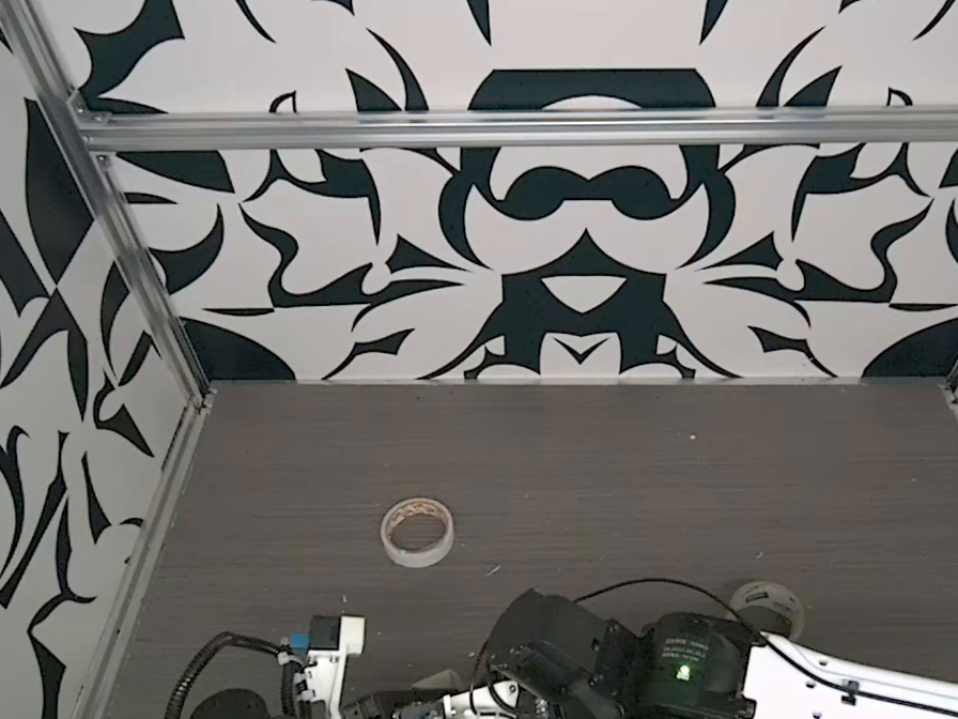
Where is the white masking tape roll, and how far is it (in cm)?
(416, 532), 105.2 cm
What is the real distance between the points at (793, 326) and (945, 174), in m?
0.282
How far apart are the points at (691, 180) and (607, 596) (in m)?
0.637
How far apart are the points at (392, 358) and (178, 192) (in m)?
0.364
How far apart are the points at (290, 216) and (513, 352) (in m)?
0.365
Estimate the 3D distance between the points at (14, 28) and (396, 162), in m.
0.407
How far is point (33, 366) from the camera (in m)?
0.892
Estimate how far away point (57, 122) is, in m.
0.919
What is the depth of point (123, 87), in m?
0.924
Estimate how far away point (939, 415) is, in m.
1.243
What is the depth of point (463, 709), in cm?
57.0
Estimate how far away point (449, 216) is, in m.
1.055
